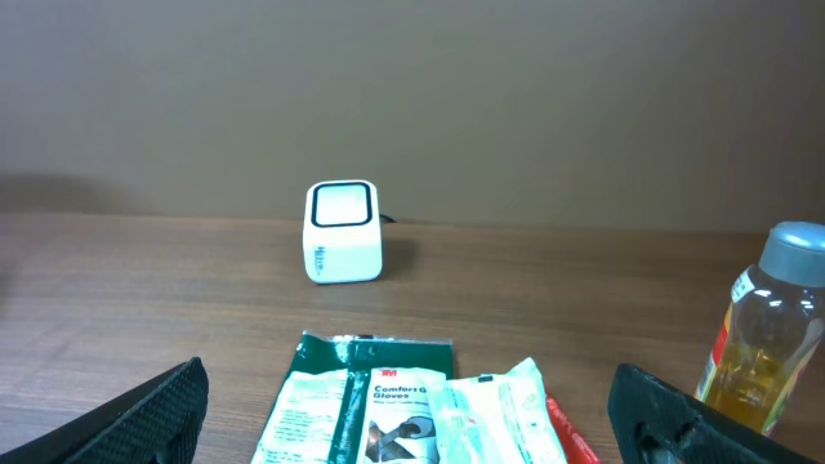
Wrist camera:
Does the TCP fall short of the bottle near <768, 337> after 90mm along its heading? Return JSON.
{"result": true}
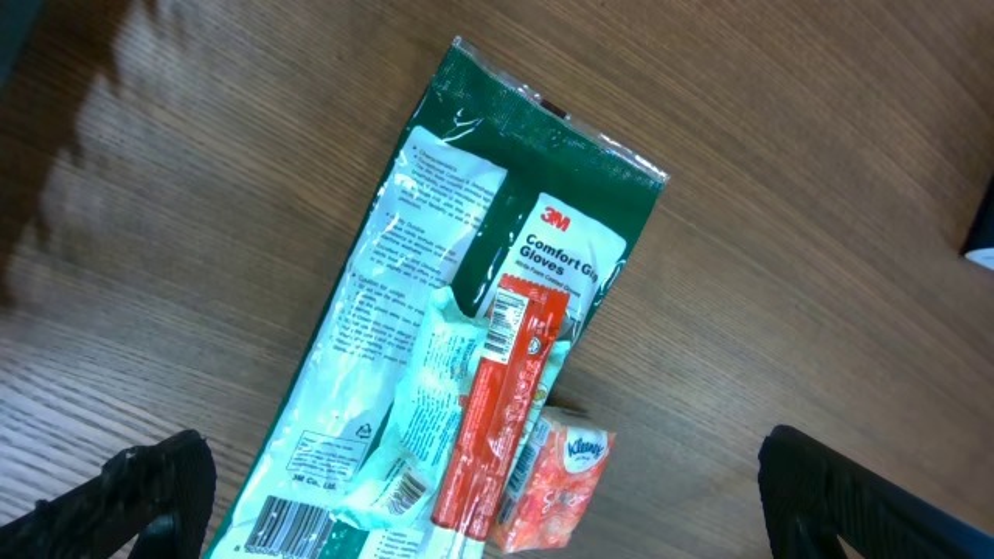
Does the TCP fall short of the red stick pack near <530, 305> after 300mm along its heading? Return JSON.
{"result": false}
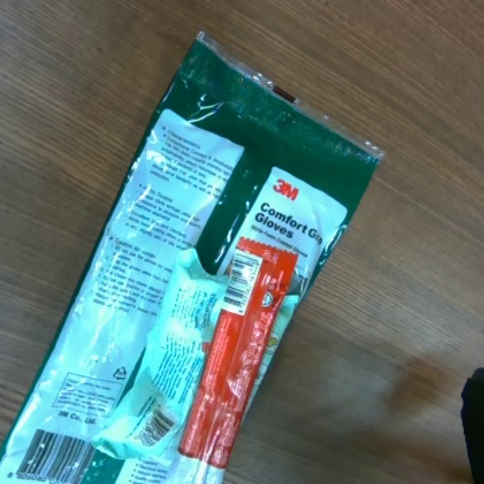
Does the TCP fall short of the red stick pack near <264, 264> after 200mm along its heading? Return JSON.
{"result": false}
